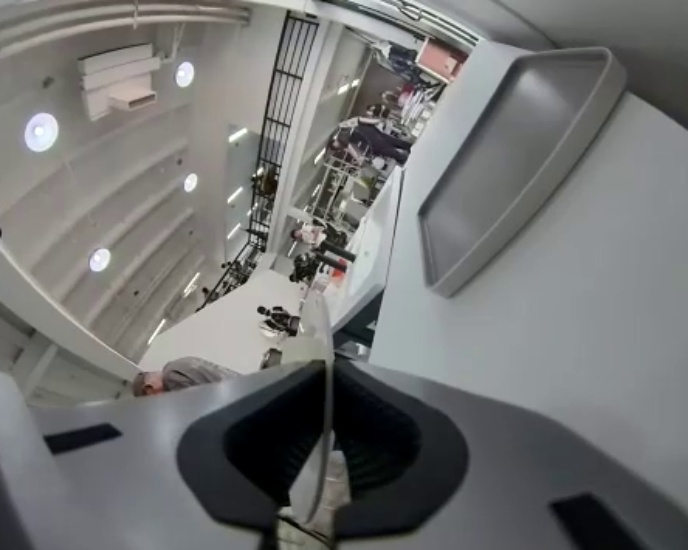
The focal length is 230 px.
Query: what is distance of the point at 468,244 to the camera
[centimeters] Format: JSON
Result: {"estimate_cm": 29.9}
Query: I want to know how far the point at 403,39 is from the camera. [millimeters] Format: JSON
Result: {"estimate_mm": 2158}
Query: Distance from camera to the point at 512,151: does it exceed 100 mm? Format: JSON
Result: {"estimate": true}
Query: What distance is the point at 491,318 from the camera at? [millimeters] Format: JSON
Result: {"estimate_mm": 223}
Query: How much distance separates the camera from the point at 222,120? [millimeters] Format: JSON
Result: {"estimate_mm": 3854}
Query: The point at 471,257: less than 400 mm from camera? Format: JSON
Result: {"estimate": true}
